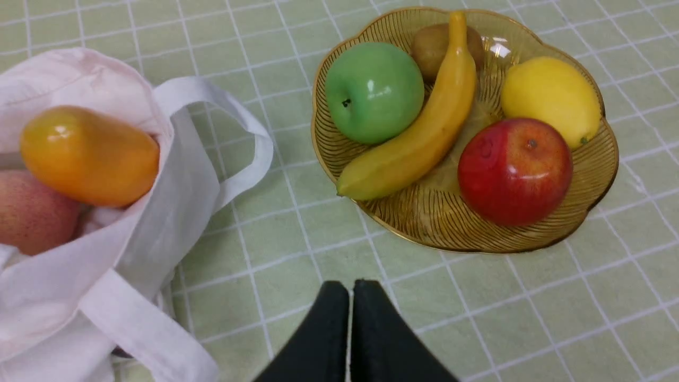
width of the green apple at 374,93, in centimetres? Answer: Approximately 7.8cm.
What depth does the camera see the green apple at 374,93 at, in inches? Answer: Approximately 14.2in.
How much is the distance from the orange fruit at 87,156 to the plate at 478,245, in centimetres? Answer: Approximately 27.2cm.
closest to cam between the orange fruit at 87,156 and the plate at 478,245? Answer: The orange fruit.
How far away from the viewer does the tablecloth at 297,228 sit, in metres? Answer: Approximately 0.378m.
